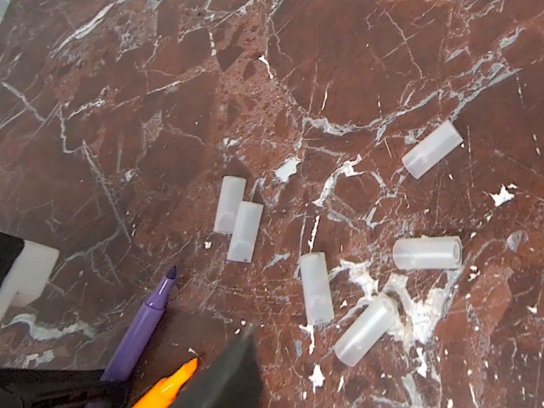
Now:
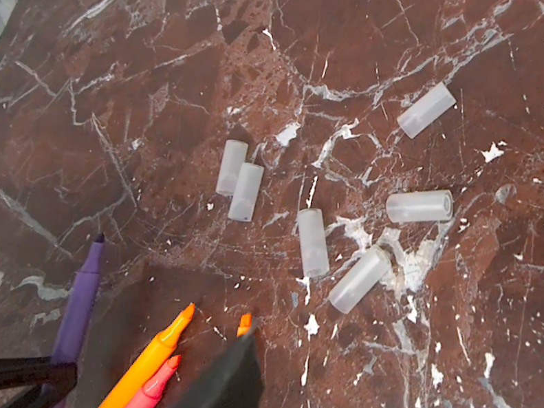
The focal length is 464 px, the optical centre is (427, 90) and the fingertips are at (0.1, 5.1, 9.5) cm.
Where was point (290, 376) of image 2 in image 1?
out of view
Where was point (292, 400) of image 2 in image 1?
out of view
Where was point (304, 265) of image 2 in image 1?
[307, 313]
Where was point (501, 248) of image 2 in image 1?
[514, 299]
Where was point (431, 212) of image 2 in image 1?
[440, 260]
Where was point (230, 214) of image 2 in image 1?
[229, 254]
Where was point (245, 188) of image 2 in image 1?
[244, 228]
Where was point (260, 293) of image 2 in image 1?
[262, 340]
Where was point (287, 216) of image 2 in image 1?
[288, 257]
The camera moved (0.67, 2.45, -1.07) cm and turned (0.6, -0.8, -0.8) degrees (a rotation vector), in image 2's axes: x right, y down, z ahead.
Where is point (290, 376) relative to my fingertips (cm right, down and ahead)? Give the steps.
Match in image 1: out of view, so can't triangulate
Estimated depth: about 26.8 cm
Right of the camera: about -7.9 cm
Down from the camera: about 15.4 cm
Offset = (right, down, depth) - fingertips = (-7.9, 15.4, 26.8) - (0.1, 5.1, 9.5) = (-8.0, 10.3, 17.3) cm
Between the fingers? no
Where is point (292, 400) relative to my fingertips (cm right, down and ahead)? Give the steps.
Match in image 1: out of view, so can't triangulate
Estimated depth: about 26.1 cm
Right of the camera: about -7.6 cm
Down from the camera: about 16.3 cm
Offset = (right, down, depth) - fingertips = (-7.6, 16.3, 26.1) - (0.1, 5.1, 9.5) = (-7.7, 11.2, 16.6) cm
Between the fingers? no
